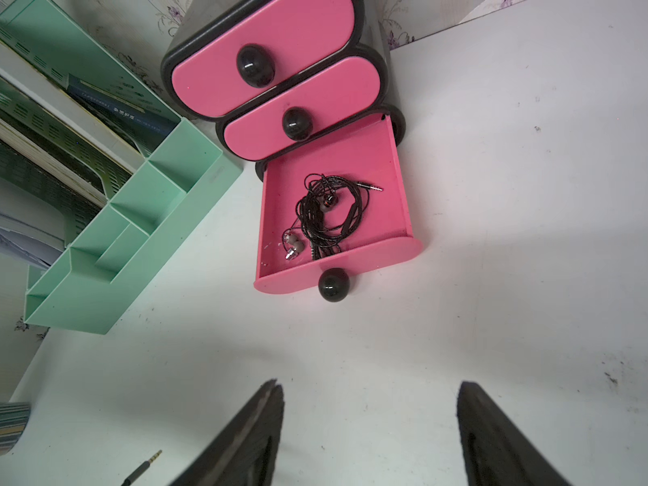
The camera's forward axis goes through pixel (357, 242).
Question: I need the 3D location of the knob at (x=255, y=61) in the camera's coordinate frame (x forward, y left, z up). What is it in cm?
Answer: (22.2, 8.9, 13.7)

